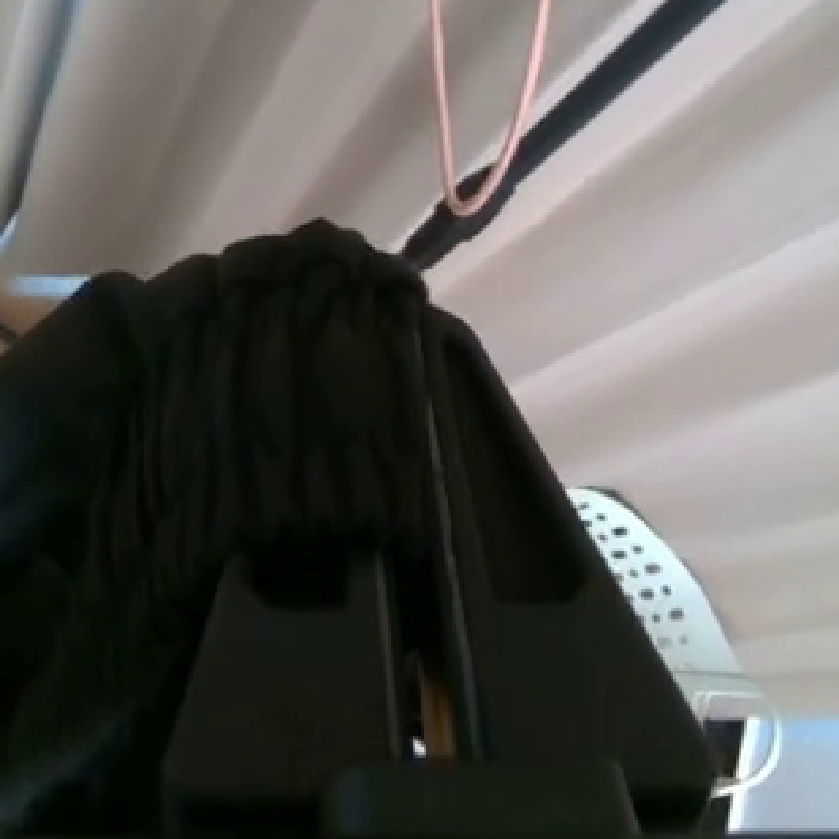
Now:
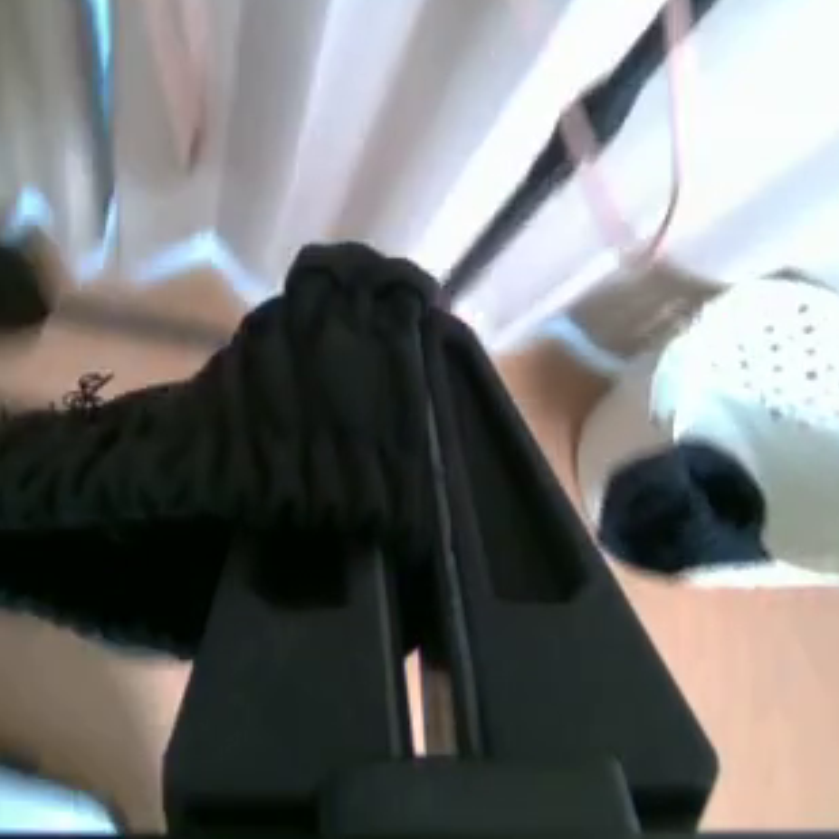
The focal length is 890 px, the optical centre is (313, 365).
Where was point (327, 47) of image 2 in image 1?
[268, 108]
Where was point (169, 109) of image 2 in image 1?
[106, 121]
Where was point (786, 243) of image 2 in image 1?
[616, 454]
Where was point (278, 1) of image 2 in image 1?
[240, 52]
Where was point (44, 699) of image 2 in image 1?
out of view
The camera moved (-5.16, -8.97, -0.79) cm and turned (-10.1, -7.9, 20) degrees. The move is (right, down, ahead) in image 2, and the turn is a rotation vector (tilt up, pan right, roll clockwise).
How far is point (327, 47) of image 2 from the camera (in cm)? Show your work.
In image 1: (268, 108)
Lens distortion: small
Corrected for the turn = (268, 108) rotated by (10.1, 7.9, -20) degrees = (271, -56)
Disparity in y = -56 - 47 = -103 px
Pixels from centre = -56 - 365 = -421 px
Depth = (focal length × move down - pixels from centre × move ahead) / disparity = (890 × (-8.97) - (-421) × (-0.79)) / (-103) = (-7983.3 - 332.59) / (-103) = -8315.89 / (-103) = 80.7 cm
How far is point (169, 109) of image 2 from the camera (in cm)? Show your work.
In image 1: (106, 121)
Lens distortion: small
Corrected for the turn = (106, 121) rotated by (10.1, 7.9, -20) degrees = (122, 24)
Disparity in y = 24 - 109 = -85 px
Pixels from centre = 24 - 365 = -341 px
Depth = (focal length × move down - pixels from centre × move ahead) / disparity = (890 × (-8.97) - (-341) × (-0.79)) / (-85) = (-7983.3 - 269.39) / (-85) = -8252.69 / (-85) = 97.1 cm
